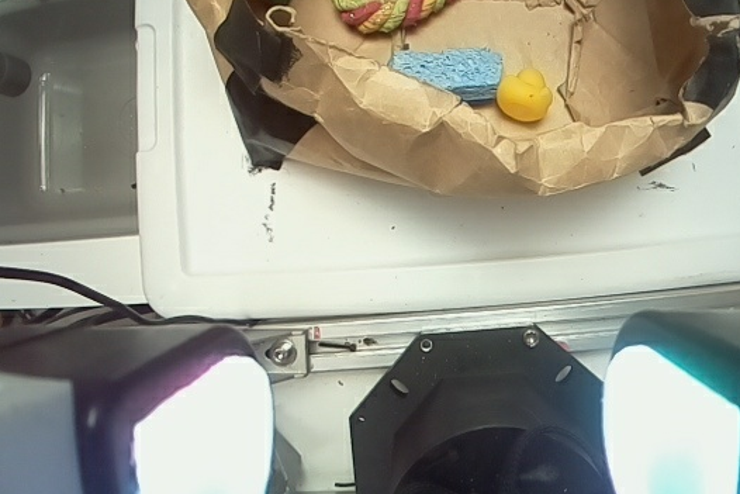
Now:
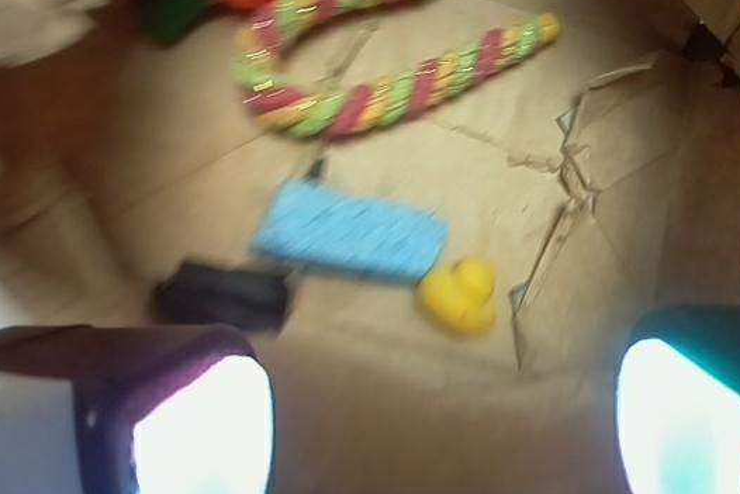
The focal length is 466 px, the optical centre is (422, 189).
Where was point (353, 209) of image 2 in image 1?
[439, 60]
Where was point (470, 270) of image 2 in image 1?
[526, 75]
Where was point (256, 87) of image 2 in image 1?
[354, 6]
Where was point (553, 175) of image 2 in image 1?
[560, 6]
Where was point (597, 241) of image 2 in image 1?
[604, 38]
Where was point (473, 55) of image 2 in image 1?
out of view
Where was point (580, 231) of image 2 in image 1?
[590, 35]
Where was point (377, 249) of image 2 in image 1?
[463, 76]
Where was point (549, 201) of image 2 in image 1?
[563, 24]
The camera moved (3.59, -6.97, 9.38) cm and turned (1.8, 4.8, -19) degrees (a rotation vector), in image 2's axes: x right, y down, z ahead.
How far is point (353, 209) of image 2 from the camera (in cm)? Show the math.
Match in image 1: (439, 60)
Lens distortion: small
Without the rotation = (439, 60) rotated by (-1.8, -4.8, 19) degrees = (439, 82)
Parallax in y = 82 − 209 = -127 px
Pixels from centre = 82 − 189 = -107 px
Depth = (focal length × move down − pixels from centre × move ahead) ÷ parallax = (466 × (-6.97) − (-107) × 9.38) ÷ (-127) = (-3248.02 − (-1003.66)) ÷ (-127) = -2244.36 ÷ (-127) = 17.7 cm
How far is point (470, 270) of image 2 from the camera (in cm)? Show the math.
Match in image 1: (526, 75)
Lens distortion: small
Without the rotation = (526, 75) rotated by (-1.8, -4.8, 19) degrees = (514, 125)
Parallax in y = 125 − 270 = -145 px
Pixels from centre = 125 − 189 = -64 px
Depth = (focal length × move down − pixels from centre × move ahead) ÷ parallax = (466 × (-6.97) − (-64) × 9.38) ÷ (-145) = (-3248.02 − (-600.32)) ÷ (-145) = -2647.7 ÷ (-145) = 18.3 cm
